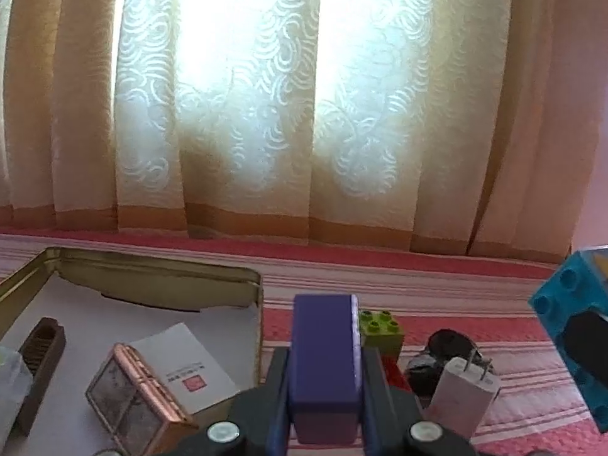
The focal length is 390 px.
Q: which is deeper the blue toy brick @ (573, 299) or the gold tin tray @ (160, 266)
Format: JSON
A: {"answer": "gold tin tray"}
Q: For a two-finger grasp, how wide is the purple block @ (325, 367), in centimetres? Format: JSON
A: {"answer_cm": 1.9}
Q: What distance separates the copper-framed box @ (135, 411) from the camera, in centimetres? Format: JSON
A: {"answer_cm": 16.0}
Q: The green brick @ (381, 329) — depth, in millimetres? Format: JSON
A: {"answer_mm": 274}
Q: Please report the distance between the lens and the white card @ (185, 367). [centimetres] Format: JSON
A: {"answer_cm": 20.4}
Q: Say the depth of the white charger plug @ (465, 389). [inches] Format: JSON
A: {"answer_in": 8.4}
